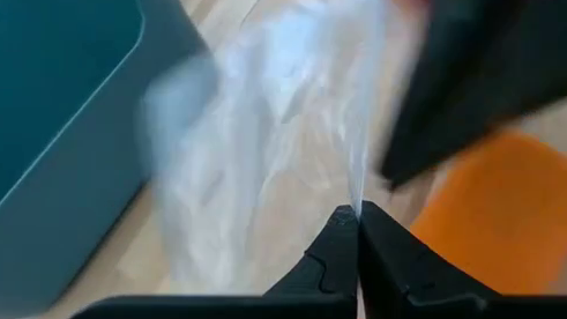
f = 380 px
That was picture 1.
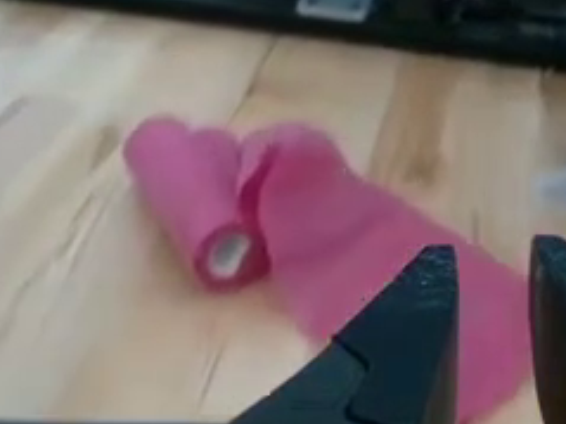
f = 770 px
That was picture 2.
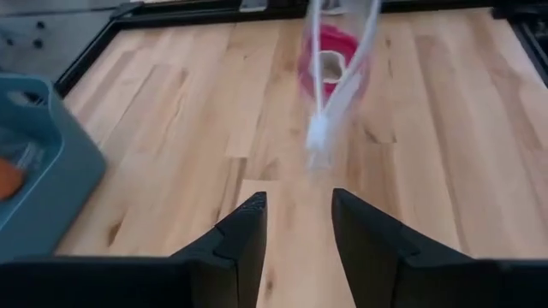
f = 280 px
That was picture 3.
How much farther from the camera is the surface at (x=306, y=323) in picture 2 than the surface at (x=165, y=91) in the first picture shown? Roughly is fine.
3 inches
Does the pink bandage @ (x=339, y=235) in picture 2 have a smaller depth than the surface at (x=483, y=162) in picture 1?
No
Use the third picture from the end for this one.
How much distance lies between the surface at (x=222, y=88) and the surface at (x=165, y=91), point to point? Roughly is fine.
2 inches
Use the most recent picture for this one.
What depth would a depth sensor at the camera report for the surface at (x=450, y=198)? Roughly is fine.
11 inches
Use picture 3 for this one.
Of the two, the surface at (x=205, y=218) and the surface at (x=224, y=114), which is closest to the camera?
The surface at (x=205, y=218)
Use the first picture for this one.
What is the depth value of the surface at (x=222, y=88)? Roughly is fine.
12 inches
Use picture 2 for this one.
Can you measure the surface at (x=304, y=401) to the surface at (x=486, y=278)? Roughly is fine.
12 inches
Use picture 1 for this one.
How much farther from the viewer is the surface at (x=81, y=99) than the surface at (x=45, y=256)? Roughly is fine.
6 inches
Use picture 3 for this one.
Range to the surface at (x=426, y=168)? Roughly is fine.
12 inches
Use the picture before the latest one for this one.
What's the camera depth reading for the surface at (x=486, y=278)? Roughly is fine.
14 inches
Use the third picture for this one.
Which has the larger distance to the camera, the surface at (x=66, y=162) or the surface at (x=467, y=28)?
The surface at (x=467, y=28)
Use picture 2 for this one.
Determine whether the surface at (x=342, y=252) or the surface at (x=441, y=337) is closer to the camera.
The surface at (x=441, y=337)
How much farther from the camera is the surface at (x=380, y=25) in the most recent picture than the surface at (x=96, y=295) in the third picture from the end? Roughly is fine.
8 inches
